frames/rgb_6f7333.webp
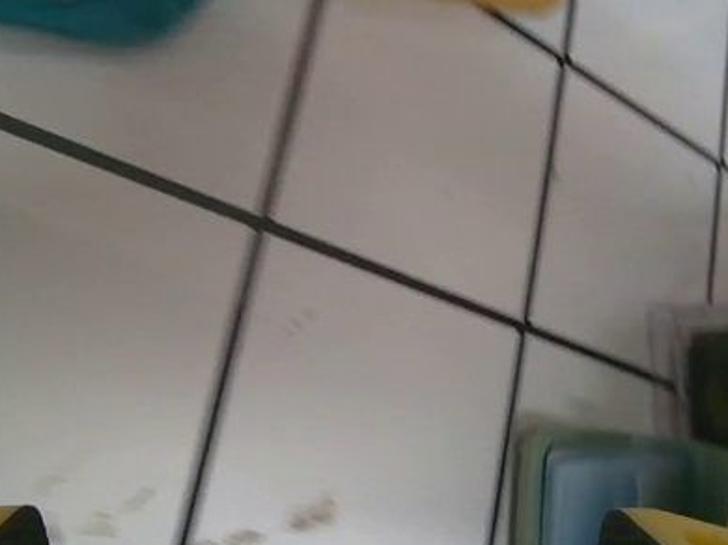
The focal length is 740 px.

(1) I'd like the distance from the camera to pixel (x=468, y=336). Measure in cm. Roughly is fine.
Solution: 23 centimeters.
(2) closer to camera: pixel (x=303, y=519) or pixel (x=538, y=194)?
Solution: Pixel (x=303, y=519).
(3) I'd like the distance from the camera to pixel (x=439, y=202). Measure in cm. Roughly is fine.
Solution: 23 centimeters.
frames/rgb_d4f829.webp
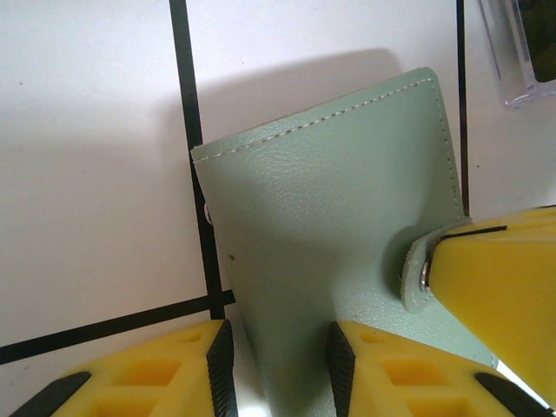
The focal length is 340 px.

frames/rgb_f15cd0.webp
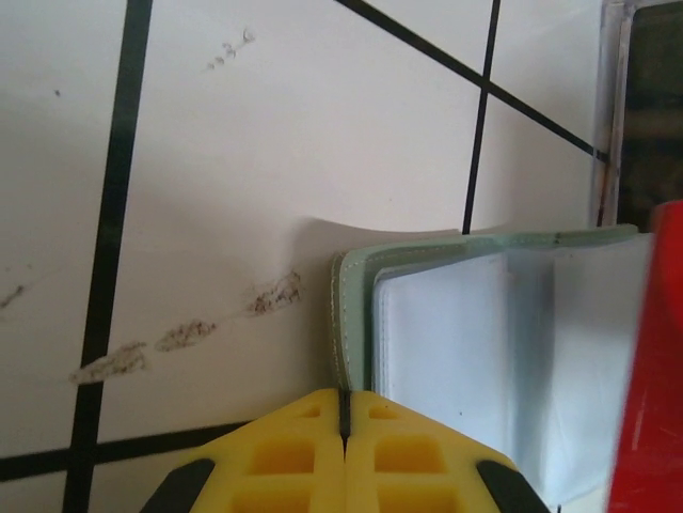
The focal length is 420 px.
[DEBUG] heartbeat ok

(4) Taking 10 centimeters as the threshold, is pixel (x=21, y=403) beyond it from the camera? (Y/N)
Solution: N.
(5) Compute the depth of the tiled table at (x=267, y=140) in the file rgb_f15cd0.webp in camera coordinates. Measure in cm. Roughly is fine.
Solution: 9 centimeters.
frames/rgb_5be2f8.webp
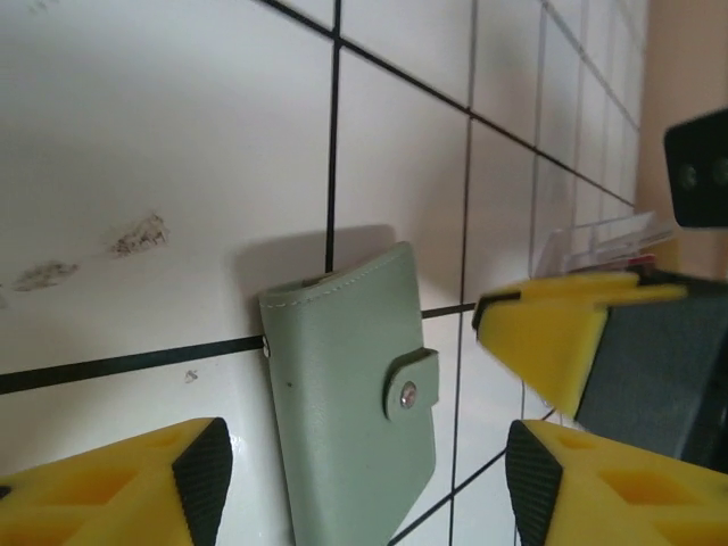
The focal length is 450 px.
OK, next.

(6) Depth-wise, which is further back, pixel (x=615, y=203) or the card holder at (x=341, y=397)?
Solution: Pixel (x=615, y=203).
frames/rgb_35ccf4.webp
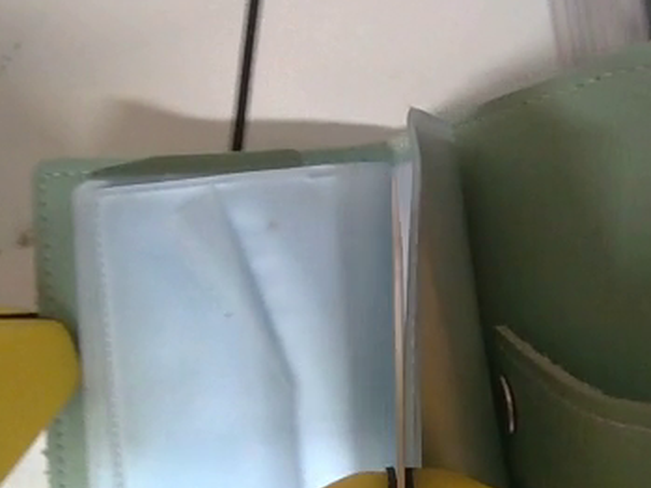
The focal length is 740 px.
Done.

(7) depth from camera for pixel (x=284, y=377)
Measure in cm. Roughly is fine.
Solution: 14 centimeters.
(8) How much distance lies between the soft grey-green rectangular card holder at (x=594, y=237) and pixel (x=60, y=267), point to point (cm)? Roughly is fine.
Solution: 12 centimeters.
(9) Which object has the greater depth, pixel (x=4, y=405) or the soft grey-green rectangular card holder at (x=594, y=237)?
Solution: Pixel (x=4, y=405).
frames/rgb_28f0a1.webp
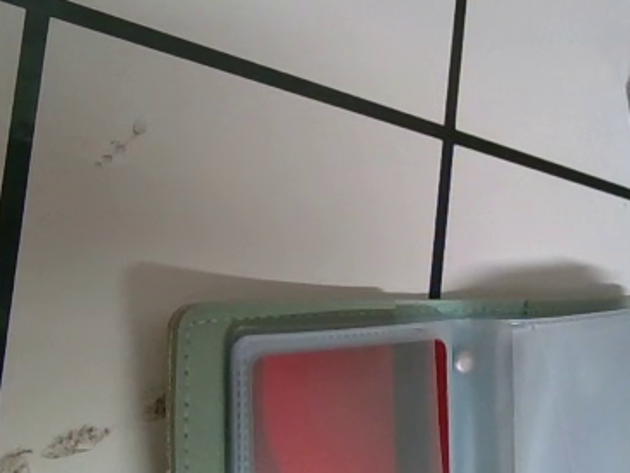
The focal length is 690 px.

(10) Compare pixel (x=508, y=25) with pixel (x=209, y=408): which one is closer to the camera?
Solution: Pixel (x=209, y=408).
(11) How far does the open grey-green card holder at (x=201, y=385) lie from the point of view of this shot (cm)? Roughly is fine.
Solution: 14 centimeters.
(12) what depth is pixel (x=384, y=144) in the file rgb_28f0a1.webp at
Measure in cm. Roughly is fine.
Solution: 17 centimeters.
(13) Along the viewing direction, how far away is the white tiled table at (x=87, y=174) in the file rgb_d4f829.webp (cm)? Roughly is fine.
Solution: 8 centimeters.
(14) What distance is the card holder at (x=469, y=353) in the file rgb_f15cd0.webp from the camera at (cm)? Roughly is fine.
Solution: 13 centimeters.
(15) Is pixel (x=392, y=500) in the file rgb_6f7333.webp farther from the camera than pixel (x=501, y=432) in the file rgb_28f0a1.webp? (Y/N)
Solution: Y.
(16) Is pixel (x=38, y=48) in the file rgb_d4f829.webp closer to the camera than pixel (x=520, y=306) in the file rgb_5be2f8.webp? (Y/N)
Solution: Y.
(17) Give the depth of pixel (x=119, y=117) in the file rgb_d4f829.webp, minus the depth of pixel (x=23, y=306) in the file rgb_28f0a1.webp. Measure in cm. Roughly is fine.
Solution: -5 centimeters.
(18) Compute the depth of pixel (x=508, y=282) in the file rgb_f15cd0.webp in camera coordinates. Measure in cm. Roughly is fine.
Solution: 14 centimeters.
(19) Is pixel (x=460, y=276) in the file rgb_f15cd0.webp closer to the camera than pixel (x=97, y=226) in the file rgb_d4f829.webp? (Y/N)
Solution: N.
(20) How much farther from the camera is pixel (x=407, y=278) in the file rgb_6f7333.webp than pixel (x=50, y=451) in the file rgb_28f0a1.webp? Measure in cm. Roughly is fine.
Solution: 9 centimeters.
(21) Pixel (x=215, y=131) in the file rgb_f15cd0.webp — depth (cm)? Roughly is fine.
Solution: 8 centimeters.
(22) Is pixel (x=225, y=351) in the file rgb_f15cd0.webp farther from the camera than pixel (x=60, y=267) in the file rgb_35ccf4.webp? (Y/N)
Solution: N.
